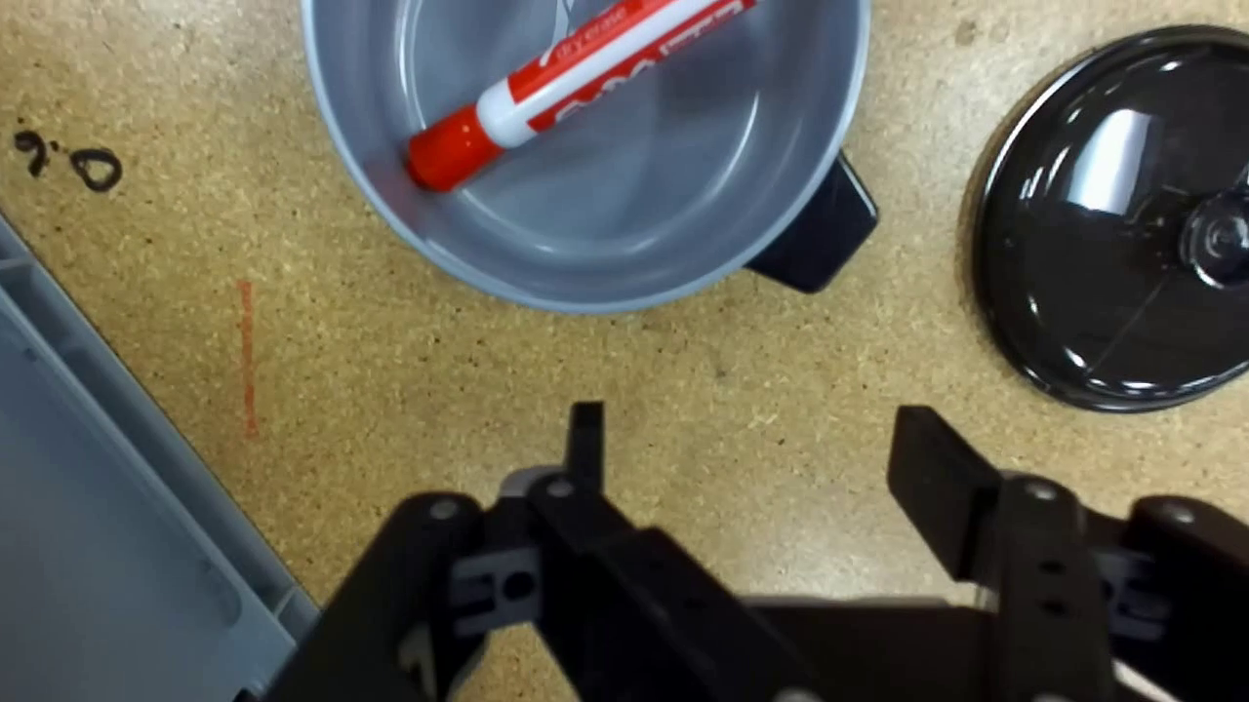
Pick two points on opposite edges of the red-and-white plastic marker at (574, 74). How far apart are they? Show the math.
Real size ≈ 1.6 cm
Edges: (556, 44), (591, 101)
Apparent size = √((591 - 556)² + (101 - 44)²) = 67 px
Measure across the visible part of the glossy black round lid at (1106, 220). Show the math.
Real size ≈ 11.5 cm
Edges: (1106, 45), (1106, 411)
Apparent size = 411 - 45 = 366 px
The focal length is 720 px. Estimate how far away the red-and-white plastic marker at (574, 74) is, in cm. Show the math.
Distance from the camera = focal length × real size / apparent size = 720 × 1.6 / 67 = 17.2 cm
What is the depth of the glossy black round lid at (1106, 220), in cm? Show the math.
Distance from the camera = focal length × real size / apparent size = 720 × 11.5 / 366 = 22.6 cm
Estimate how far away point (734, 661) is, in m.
0.075
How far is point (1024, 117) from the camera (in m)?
0.217
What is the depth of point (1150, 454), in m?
0.255
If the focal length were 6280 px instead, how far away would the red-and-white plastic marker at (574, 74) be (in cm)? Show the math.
Distance from the camera = focal length × real size / apparent size = 6280 × 1.6 / 67 = 150.0 cm
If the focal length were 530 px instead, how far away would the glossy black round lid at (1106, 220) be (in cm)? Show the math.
Distance from the camera = focal length × real size / apparent size = 530 × 11.5 / 366 = 16.7 cm
